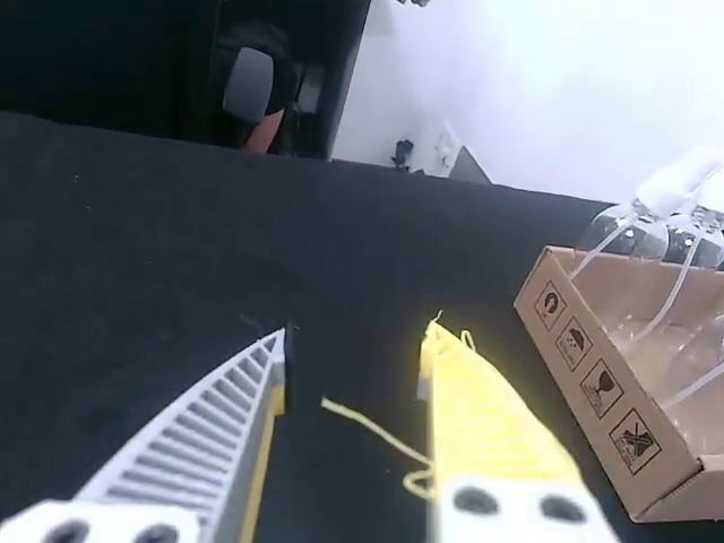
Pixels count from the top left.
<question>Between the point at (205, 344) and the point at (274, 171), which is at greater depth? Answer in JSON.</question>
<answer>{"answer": "point at (274, 171)"}</answer>
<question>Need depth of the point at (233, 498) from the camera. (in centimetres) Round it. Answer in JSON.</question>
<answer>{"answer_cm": 8}</answer>
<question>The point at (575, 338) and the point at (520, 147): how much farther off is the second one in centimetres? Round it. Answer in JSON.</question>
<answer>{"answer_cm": 107}</answer>
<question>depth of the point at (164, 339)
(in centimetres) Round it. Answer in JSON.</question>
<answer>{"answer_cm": 28}</answer>
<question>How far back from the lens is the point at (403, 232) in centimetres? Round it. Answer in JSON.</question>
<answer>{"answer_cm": 42}</answer>
